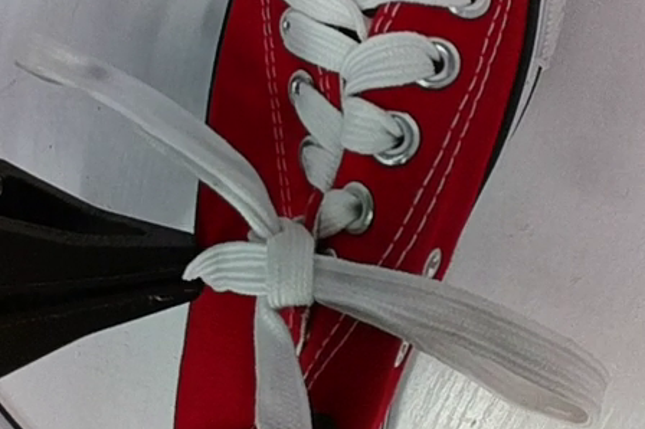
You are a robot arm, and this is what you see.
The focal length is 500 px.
Prompt: Give me the range from the camera to the knot at (290,248).
1. 92 mm 2. 31 mm 3. 54 mm
Response: 1. 92 mm

Prompt: Measure the straight-line distance from the knot at (290,248) to the shoe at (392,28).
1. 97 mm 2. 47 mm
Response: 2. 47 mm

Prompt: How long is the knot at (290,248) from one end to the other?
Response: 17 mm.

Prompt: Checking: how far is the shoe at (392,28) from my camera right now?
1. 201 mm 2. 92 mm 3. 438 mm
Response: 2. 92 mm

